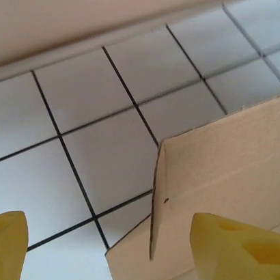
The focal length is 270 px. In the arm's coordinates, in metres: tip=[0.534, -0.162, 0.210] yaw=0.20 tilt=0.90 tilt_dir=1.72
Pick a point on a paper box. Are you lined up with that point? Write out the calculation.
Paper box: at (243, 160)
Spot straight below the gripper: (95, 244)
Gap right in the image: about 0.069 m
Gap up in the image: about 0.033 m
Image right, in the arm's axes = (cos(yaw), sin(yaw)) = (cos(0.20), sin(0.20)) = (0.980, 0.199)
Image up, in the arm's axes = (-sin(yaw), cos(yaw)) = (-0.199, 0.980)
Move = gap right * image right + gap up * image up = 0.069 * (0.980, 0.199) + 0.033 * (-0.199, 0.980) = (0.061, 0.046) m
Target = tip + move = (0.534, -0.162) + (0.061, 0.046) = (0.595, -0.116) m
Distance to move = sqrt(0.061^2 + 0.046^2) = 0.076 m
Lined up (within 0.02 m)? 0.076 >= 0.02, so no
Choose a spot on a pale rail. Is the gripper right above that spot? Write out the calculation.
Pale rail: at (93, 16)
Spot straight below the gripper: (95, 244)
Gap right in the image: about -0.010 m
Gap up in the image: about 0.274 m
Image right, in the arm's axes = (cos(yaw), sin(yaw)) = (cos(0.20), sin(0.20)) = (0.980, 0.199)
Image up, in the arm's axes = (-sin(yaw), cos(yaw)) = (-0.199, 0.980)
Move = gap right * image right + gap up * image up = -0.010 * (0.980, 0.199) + 0.274 * (-0.199, 0.980) = (-0.064, 0.267) m
Target = tip + move = (0.534, -0.162) + (-0.064, 0.267) = (0.470, 0.105) m
Distance to move = sqrt((-0.064)^2 + 0.267^2) = 0.275 m
Lined up (within 0.02 m)? 0.275 >= 0.02, so no
